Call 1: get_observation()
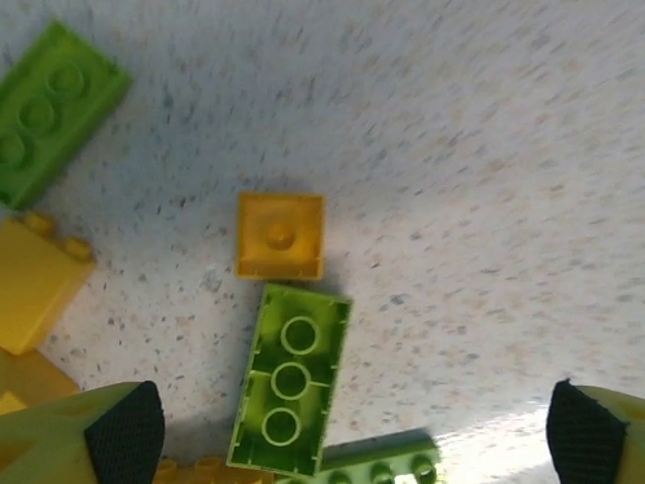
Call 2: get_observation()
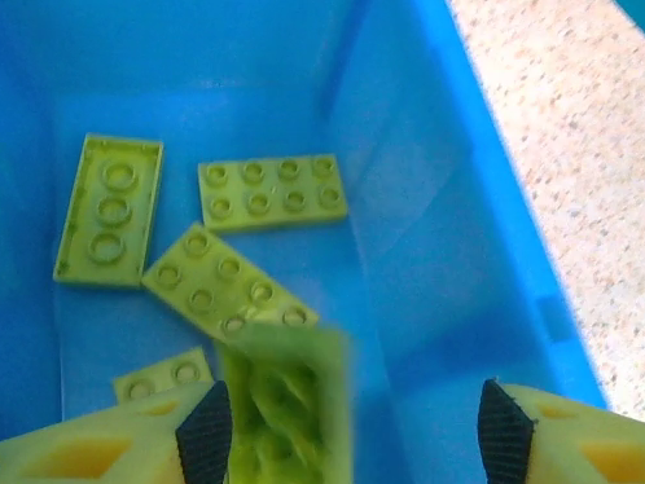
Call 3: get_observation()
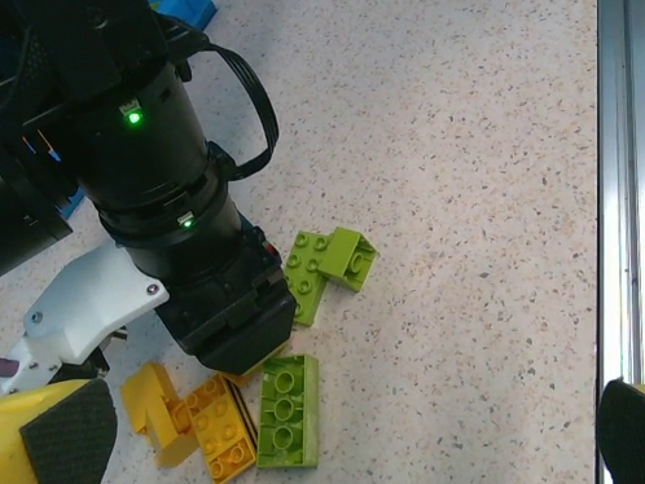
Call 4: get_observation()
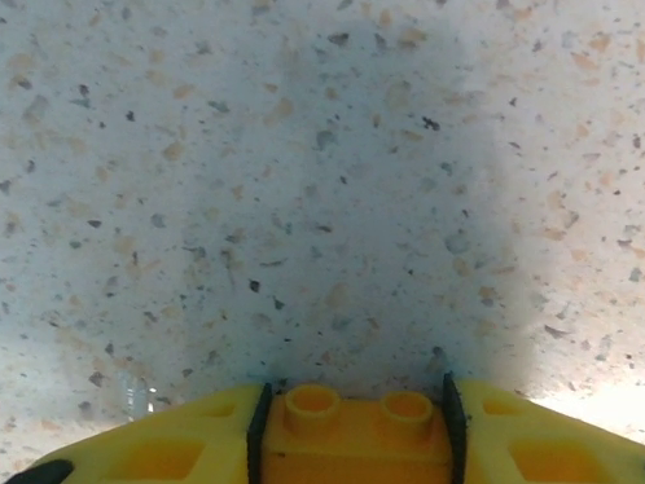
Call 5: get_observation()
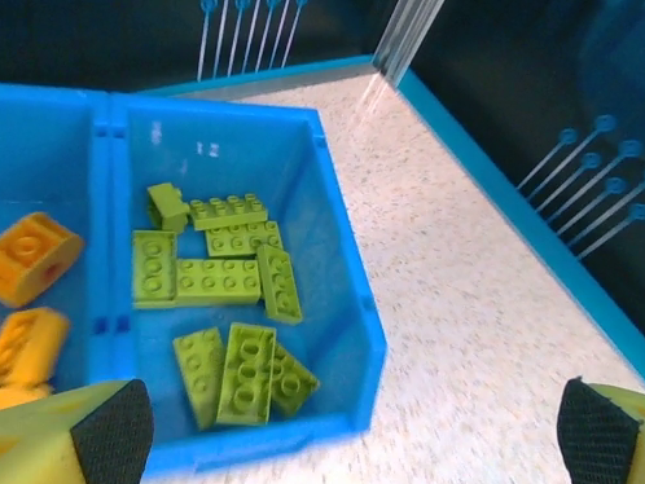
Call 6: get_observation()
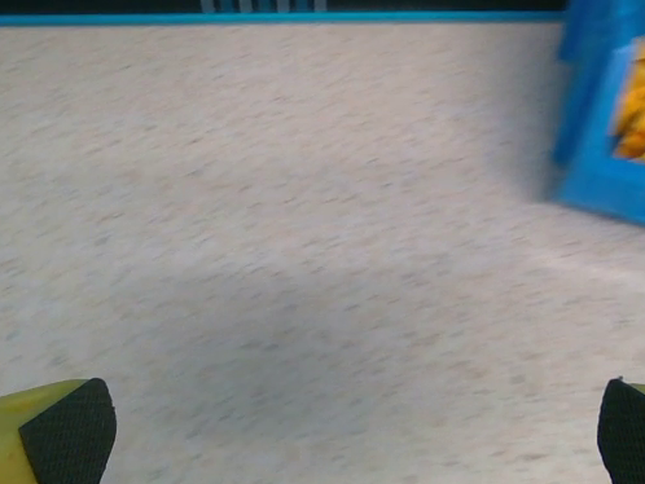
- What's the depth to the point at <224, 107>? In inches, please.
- about 15.5 inches
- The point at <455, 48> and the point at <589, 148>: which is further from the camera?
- the point at <455, 48>
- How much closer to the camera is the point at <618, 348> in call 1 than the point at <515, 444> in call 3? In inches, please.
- 2.4 inches
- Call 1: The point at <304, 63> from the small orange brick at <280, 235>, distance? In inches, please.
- about 2.7 inches
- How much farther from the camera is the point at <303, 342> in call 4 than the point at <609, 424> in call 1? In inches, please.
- 0.8 inches
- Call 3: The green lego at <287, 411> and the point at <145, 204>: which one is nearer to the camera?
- the point at <145, 204>
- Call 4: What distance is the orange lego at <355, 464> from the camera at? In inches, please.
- about 3.1 inches
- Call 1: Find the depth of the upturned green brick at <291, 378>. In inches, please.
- about 7.1 inches
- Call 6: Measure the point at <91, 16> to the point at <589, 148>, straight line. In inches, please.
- about 17.9 inches
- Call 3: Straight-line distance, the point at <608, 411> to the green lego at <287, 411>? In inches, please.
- about 9.8 inches
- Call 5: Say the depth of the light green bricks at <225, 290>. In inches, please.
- about 15.4 inches
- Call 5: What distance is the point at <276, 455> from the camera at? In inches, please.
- about 13.0 inches
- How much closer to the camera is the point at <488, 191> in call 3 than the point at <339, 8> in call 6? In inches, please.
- 7.0 inches
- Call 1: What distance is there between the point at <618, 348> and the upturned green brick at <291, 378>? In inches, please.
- about 5.4 inches
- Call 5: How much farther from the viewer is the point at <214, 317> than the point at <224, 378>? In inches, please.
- about 2.6 inches
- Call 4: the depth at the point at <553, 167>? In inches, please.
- about 3.2 inches
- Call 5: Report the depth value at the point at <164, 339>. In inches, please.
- about 14.8 inches
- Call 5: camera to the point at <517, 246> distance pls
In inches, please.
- about 21.8 inches
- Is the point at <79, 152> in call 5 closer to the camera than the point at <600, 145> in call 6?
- no
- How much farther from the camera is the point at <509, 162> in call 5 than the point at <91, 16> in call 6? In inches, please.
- 5.4 inches
